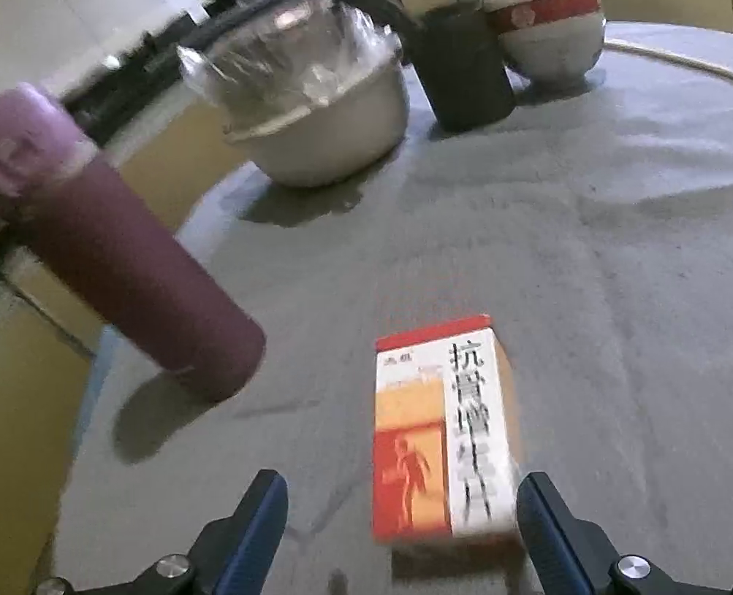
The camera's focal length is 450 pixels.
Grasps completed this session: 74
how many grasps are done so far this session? 74 grasps
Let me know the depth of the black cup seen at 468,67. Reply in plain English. 32.7 cm.
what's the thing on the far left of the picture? It's a purple bottle that looks like a thermos.
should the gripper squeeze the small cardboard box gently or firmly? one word Gently
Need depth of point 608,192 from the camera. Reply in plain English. About 24.4 cm.
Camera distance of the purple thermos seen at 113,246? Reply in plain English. I'd estimate 19.7 cm.
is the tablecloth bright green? No, it's grey.
